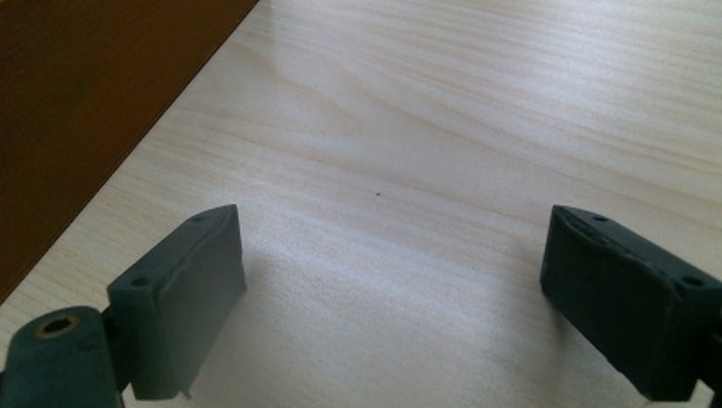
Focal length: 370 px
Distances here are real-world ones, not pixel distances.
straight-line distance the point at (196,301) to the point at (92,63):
100 millimeters
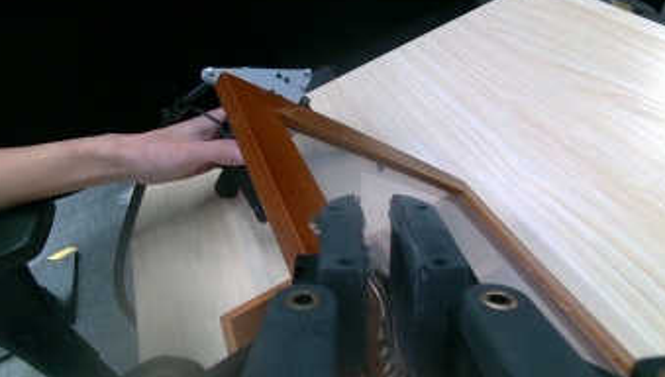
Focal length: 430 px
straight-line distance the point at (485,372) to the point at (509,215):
313 millimeters
